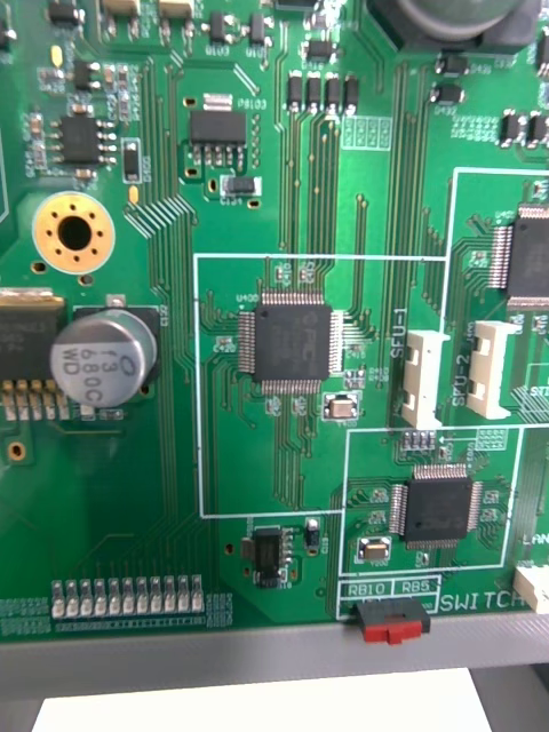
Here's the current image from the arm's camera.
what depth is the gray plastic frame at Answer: approximately 6.7 cm
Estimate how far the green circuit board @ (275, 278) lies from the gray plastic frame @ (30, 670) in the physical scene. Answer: approximately 6.9 cm
